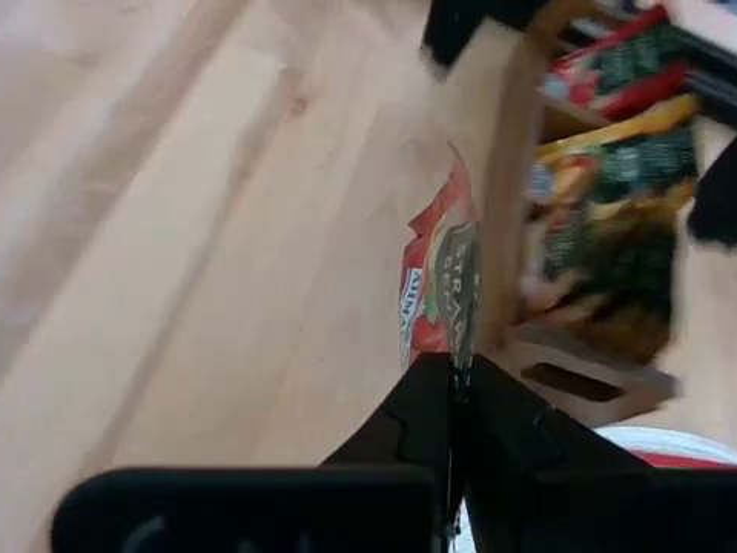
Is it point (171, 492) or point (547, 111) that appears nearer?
point (171, 492)

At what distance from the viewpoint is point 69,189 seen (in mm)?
226

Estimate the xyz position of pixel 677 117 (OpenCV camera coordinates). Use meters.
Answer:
(0.152, -0.078, 0.233)

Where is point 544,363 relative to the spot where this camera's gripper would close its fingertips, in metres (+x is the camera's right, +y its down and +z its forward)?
(0.050, 0.014, 0.077)

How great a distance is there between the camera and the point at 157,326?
207 millimetres

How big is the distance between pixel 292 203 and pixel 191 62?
0.340 ft

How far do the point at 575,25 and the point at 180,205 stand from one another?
0.275 meters

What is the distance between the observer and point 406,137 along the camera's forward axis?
0.948 feet

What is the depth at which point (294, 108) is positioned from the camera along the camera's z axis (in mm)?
279

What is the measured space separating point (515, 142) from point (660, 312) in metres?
0.137

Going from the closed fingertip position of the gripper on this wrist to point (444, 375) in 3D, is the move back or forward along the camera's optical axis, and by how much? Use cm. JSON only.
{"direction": "back", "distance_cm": 2.2}

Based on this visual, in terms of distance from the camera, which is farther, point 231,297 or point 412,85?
point 412,85

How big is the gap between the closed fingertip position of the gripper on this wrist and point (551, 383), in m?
0.108

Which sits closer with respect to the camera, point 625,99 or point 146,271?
point 146,271

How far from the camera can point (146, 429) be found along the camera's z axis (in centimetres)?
18.9

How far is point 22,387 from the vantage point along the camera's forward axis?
0.611 ft

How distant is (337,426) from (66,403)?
0.330 feet

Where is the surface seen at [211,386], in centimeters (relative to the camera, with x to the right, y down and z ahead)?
(-6.2, 4.4, 20.1)

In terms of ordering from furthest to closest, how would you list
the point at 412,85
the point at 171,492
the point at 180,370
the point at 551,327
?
1. the point at 412,85
2. the point at 180,370
3. the point at 551,327
4. the point at 171,492

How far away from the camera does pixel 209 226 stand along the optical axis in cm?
23.3

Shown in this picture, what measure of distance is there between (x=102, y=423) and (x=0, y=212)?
0.333ft

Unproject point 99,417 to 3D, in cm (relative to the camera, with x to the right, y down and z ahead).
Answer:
(-9.9, 5.2, 18.7)

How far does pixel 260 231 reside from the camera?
0.783 ft

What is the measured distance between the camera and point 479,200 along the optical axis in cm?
28.0

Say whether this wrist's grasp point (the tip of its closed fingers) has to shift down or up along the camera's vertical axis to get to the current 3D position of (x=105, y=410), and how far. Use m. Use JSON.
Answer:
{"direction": "down", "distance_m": 0.031}

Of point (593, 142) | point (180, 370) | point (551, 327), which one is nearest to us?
point (551, 327)

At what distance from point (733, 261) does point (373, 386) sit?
26.2 centimetres
